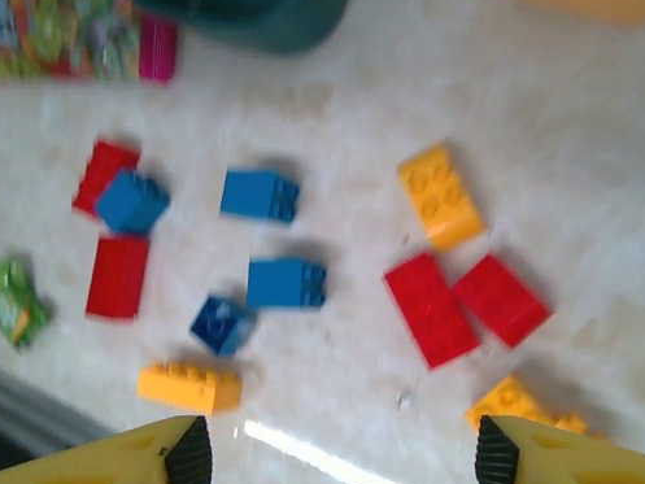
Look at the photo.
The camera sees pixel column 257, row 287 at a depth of 33 cm.
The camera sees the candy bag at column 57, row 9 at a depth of 43 cm.
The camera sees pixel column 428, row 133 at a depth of 33 cm.
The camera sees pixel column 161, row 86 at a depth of 43 cm.
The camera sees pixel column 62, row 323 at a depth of 43 cm.
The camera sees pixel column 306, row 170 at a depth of 36 cm.
